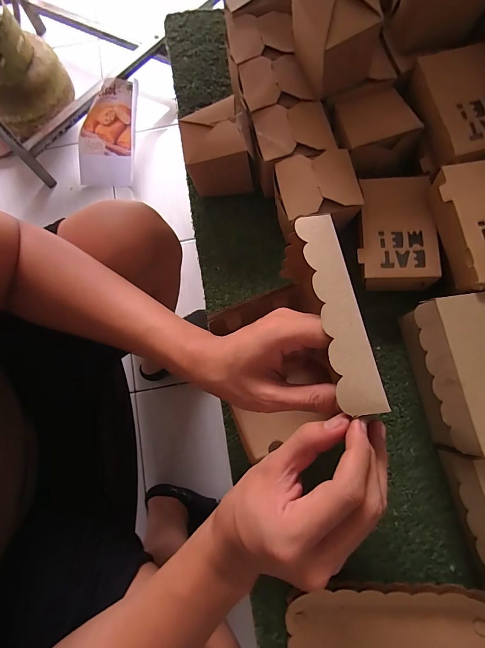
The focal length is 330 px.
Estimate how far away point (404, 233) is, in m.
0.414
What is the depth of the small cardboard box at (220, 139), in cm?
45.2
